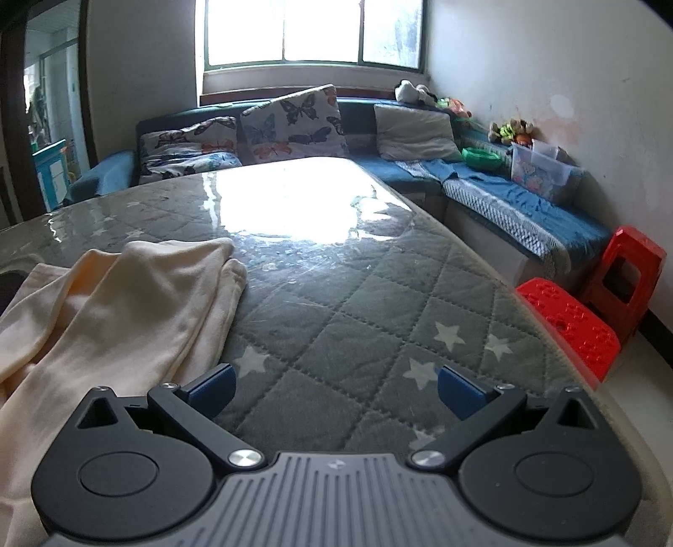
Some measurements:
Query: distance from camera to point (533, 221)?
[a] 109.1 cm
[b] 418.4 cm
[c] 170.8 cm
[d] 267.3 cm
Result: [a] 109.1 cm
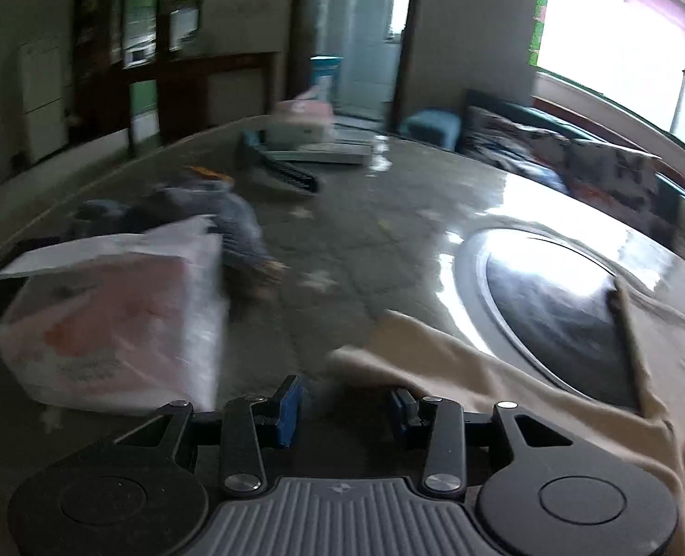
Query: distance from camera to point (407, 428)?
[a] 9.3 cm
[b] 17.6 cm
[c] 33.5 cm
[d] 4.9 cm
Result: [a] 9.3 cm
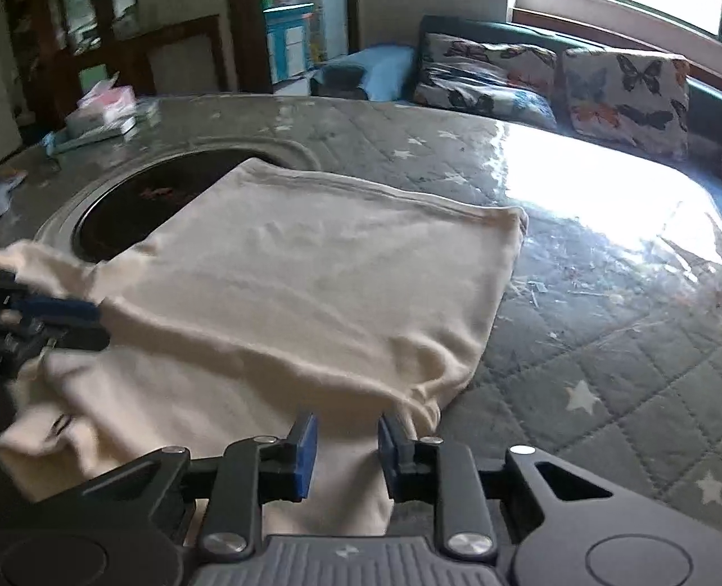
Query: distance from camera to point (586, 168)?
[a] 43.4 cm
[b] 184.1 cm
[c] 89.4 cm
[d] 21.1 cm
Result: [a] 43.4 cm
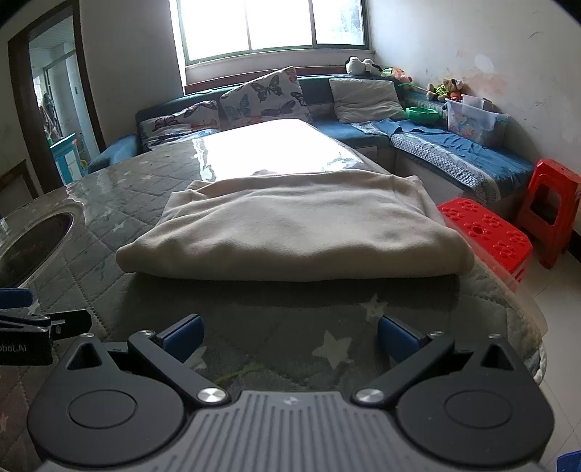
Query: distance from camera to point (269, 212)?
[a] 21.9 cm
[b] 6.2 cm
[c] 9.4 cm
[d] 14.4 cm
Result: [a] 21.9 cm
